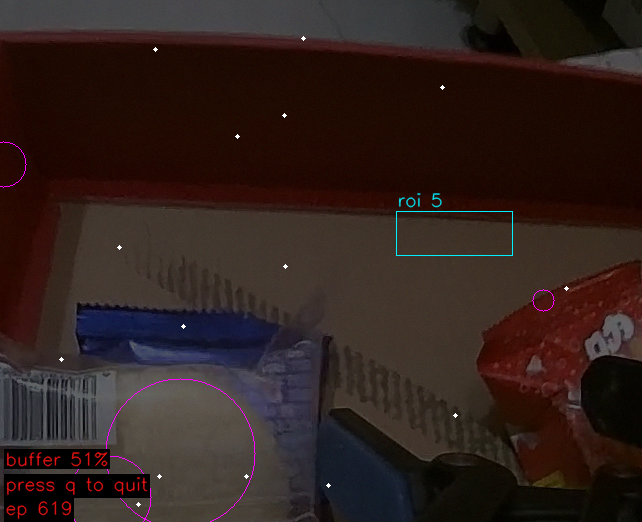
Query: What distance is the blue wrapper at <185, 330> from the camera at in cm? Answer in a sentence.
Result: The scene depth at the blue wrapper at <185, 330> is 22.2 cm.
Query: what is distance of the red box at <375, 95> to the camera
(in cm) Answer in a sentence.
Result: The red box at <375, 95> appears at a camera distance of 24.9 cm.
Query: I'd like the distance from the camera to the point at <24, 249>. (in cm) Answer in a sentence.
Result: In camera coordinates, the point at <24, 249> has a depth of 24.2 cm.
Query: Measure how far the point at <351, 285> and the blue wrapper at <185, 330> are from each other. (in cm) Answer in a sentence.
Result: The segment joining the point at <351, 285> and the blue wrapper at <185, 330> has a length of 6.8 cm.
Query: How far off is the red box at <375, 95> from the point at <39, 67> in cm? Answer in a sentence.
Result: As the crow flies, the point at <39, 67> to the red box at <375, 95> is 11.3 cm.
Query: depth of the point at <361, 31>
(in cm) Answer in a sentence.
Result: The camera is separated from the point at <361, 31> by 85.6 cm.
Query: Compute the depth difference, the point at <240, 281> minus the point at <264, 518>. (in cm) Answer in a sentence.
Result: Along the optical axis, the point at <240, 281> lies beyond the point at <264, 518> by 13.7 cm.
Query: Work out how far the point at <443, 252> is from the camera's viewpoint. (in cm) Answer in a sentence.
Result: The distance from the camera to the point at <443, 252> comes out to 28.0 cm.
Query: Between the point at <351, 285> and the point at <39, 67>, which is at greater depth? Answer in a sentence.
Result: Looking at the point at <351, 285> and the point at <39, 67>, the one further back is the point at <351, 285>.
